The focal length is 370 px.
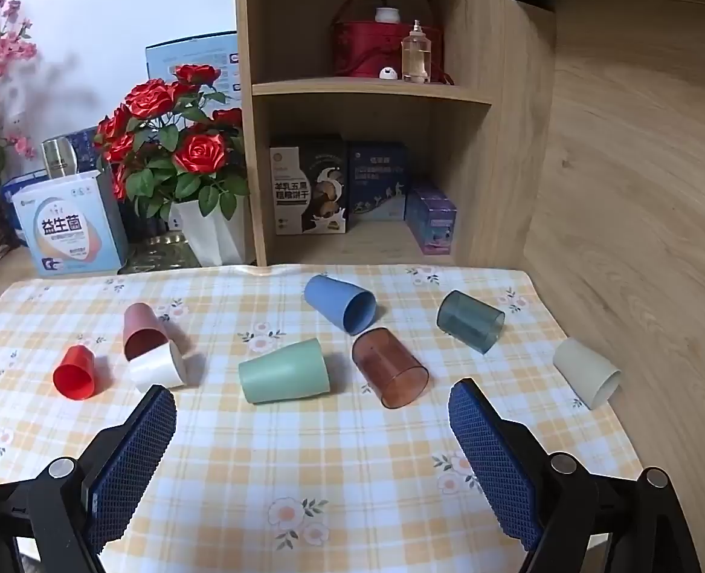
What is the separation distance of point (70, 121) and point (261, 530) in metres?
1.12

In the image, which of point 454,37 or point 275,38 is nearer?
point 454,37

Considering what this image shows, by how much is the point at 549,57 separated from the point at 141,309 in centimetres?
82.3

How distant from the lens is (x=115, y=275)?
688mm

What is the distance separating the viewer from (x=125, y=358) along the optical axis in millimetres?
496

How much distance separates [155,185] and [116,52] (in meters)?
0.57

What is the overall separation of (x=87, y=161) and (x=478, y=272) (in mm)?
925

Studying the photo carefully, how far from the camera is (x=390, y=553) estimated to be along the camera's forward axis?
30.2 centimetres

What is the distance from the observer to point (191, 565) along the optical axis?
0.27m

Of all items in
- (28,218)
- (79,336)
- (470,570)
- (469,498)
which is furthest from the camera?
(28,218)

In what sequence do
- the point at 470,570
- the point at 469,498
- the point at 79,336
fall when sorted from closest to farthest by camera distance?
the point at 470,570 < the point at 469,498 < the point at 79,336

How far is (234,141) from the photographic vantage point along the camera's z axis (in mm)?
606

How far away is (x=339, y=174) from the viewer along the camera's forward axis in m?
0.83

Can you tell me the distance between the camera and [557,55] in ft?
1.67

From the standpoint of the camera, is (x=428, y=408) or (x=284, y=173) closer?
(x=428, y=408)

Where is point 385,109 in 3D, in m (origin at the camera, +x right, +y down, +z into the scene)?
(0.092, -0.448, 0.878)

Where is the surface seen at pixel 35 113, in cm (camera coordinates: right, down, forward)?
(-92.6, -53.3, 72.5)

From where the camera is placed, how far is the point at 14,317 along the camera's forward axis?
0.54 m

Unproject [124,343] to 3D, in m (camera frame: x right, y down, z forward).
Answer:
(-0.311, 0.079, 0.442)

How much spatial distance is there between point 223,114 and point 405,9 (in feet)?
1.67

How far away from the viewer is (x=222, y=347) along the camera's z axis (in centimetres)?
53.5

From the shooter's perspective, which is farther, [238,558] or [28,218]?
[28,218]

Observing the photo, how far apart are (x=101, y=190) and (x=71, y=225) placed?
0.12 meters
